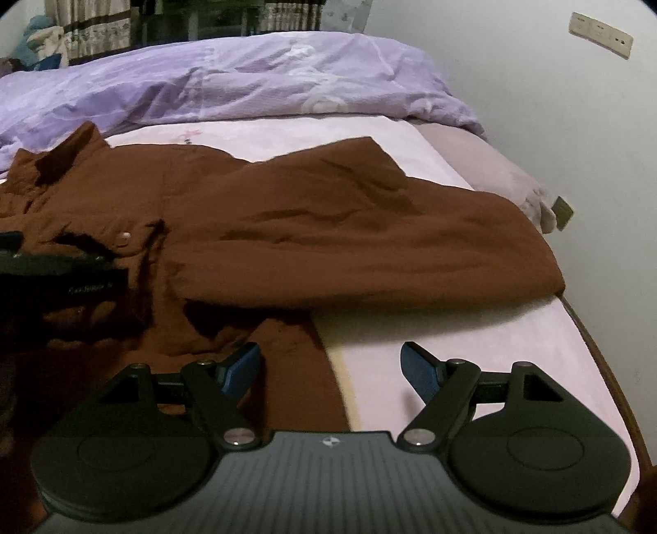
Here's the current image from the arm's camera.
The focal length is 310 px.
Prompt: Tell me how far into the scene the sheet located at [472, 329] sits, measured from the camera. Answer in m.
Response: Approximately 0.211 m.

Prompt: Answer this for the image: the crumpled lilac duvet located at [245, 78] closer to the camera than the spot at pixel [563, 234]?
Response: Yes.

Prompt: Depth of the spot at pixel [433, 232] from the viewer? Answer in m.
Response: 0.245 m, roughly.

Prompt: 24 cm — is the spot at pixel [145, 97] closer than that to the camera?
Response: No.

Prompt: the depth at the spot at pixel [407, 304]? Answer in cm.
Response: 18.8 cm, roughly.

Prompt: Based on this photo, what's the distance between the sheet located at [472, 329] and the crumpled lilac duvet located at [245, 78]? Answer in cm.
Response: Approximately 47.6 cm.

